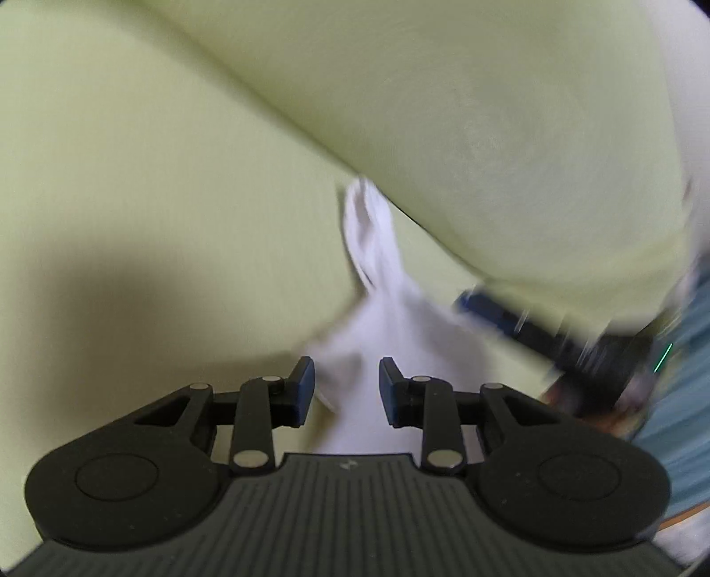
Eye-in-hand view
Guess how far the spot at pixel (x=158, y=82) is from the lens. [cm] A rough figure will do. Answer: 19 cm
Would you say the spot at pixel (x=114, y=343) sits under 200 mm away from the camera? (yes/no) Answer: yes
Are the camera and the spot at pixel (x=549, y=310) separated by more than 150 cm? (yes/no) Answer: no
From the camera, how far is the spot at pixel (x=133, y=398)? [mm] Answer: 121 mm
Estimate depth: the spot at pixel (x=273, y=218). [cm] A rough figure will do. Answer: 24 cm
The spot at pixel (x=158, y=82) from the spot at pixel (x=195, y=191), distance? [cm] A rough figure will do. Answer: 11 cm
